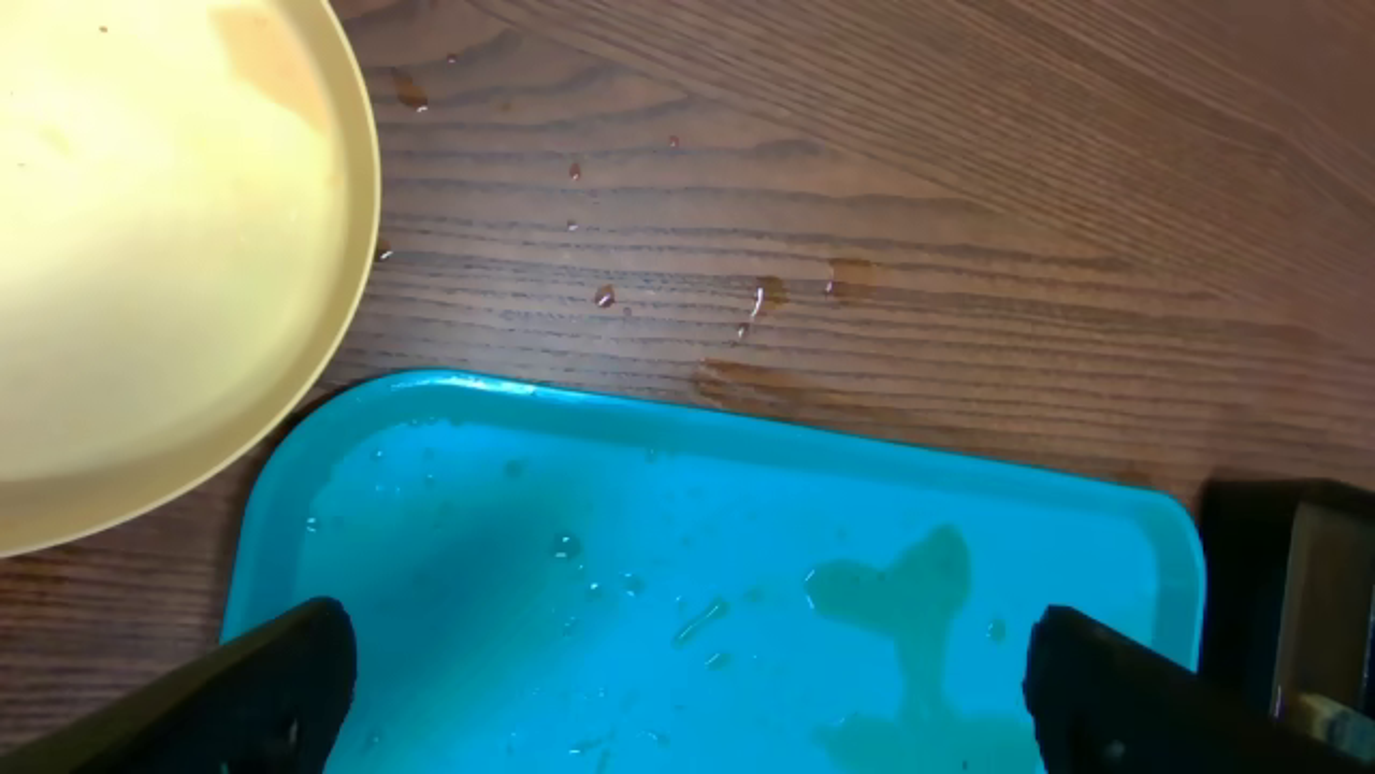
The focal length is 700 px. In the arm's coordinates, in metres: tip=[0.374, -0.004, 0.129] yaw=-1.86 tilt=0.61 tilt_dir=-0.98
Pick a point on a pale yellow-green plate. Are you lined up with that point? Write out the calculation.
Pale yellow-green plate: pixel (129, 239)
Spot straight below the gripper: (513, 494)
Offset right in the picture ≈ -0.099 m
Offset up in the picture ≈ 0.072 m
Picture right, in the arm's axes = (cos(yaw), sin(yaw)) = (cos(-1.86), sin(-1.86)) = (-0.285, -0.958)
Picture up, in the arm's axes = (-sin(yaw), cos(yaw)) = (0.958, -0.285)
Move = offset right * picture right + offset up * picture up = -0.099 * (-0.285, -0.958) + 0.072 * (0.958, -0.285) = (0.097, 0.074) m
Goal = tip + move = (0.374, -0.004) + (0.097, 0.074) = (0.471, 0.070) m
Length of the move = sqrt(0.097^2 + 0.074^2) = 0.122 m
Lined up (within 0.02 m)? 0.122 >= 0.02, so no
